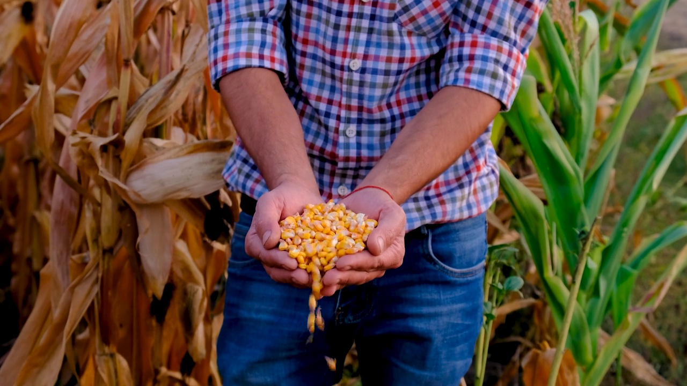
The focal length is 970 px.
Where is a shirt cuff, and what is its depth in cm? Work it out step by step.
Location: (483, 66)
Endpoints: (446, 53), (520, 78)
Span in the image = √((520 − 446)² + (78 − 53)²) = 78 px
True span ≈ 10.8 cm
Depth = focal length × true span / span in the image = 970 × 10.8 / 78 = 134.3 cm
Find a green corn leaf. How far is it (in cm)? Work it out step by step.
Location: (542, 261)
Endpoints: (502, 165), (587, 363)
Span in the image = √((587 − 502)² + (363 − 165)²) = 215 px
True span ≈ 37.0 cm
Depth = focal length × true span / span in the image = 970 × 37.0 / 215 = 166.9 cm
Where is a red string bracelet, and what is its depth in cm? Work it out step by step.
Location: (371, 187)
Endpoints: (344, 195), (393, 195)
Span in the image = 393 − 344 = 49 px
True span ≈ 6.4 cm
Depth = focal length × true span / span in the image = 970 × 6.4 / 49 = 126.7 cm
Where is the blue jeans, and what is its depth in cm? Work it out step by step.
Location: (367, 316)
Endpoints: (217, 342), (481, 295)
Span in the image = √((481 − 217)² + (342 − 295)²) = 268 px
True span ≈ 38.3 cm
Depth = focal length × true span / span in the image = 970 × 38.3 / 268 = 138.6 cm
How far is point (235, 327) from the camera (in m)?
1.395
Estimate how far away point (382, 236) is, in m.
1.171
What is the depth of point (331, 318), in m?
1.364
